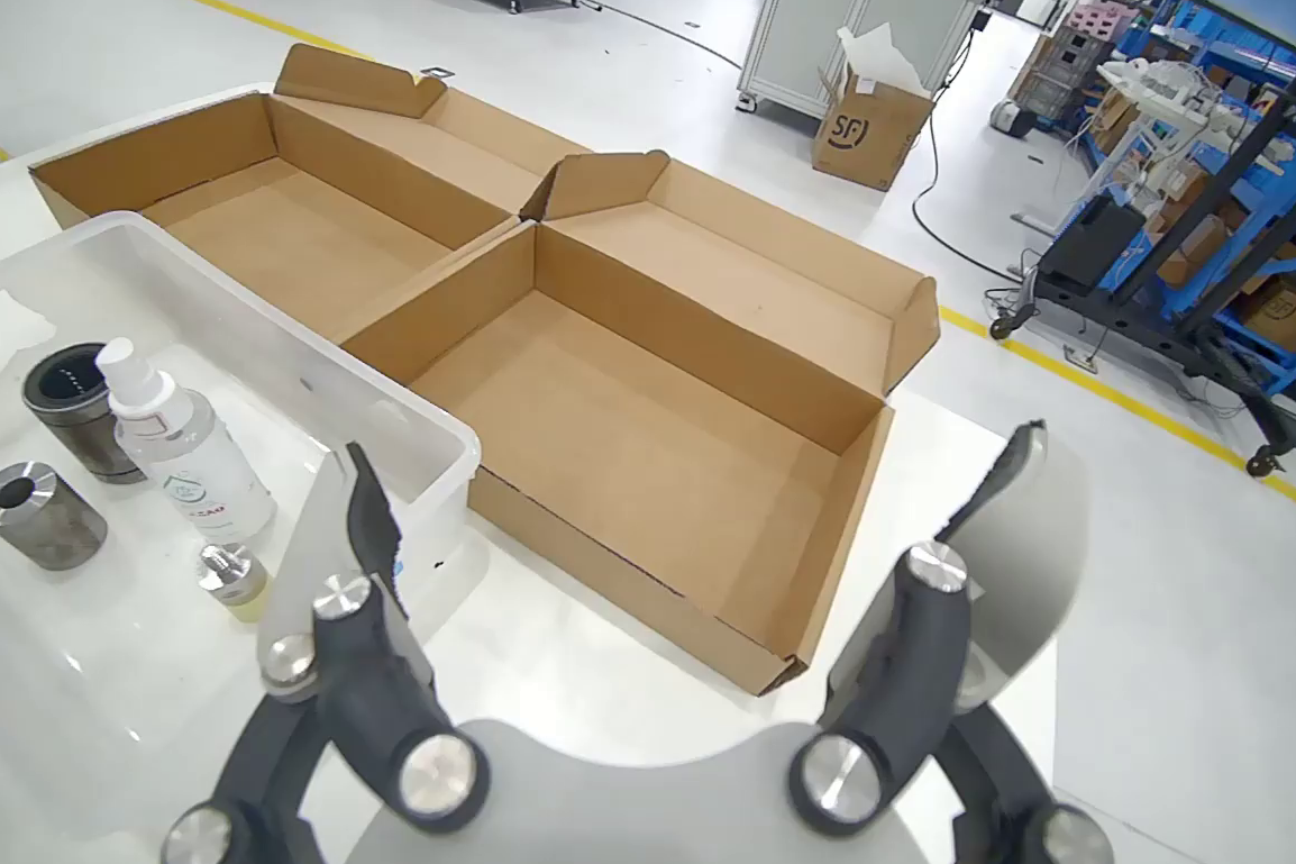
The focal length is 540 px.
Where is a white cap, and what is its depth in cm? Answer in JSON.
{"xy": [145, 394], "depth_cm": 21.9}
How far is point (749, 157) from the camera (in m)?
2.23
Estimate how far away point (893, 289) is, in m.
0.56
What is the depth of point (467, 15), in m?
2.73
